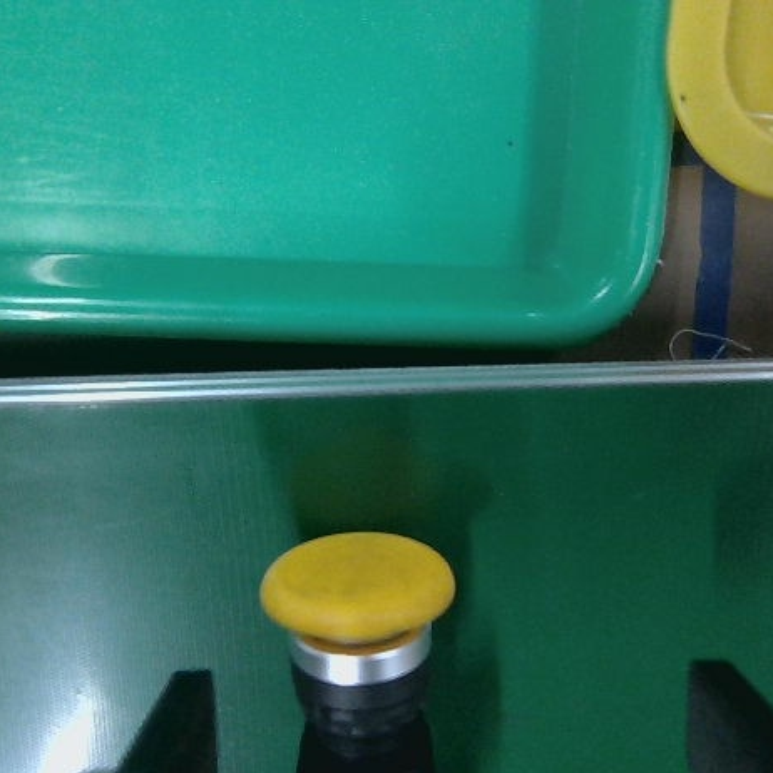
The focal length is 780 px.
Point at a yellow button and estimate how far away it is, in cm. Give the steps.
Position in the image: (348, 586)
Edges: (261, 588), (454, 588)
Apparent span = 454 - 261 = 193 px
Physical span: about 3.8 cm
Distance from the camera = focal length * physical span / apparent span = 780 * 3.8 / 193 = 15.4 cm
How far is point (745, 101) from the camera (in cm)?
21.9
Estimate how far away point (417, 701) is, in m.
0.15
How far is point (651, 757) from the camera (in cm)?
18.2
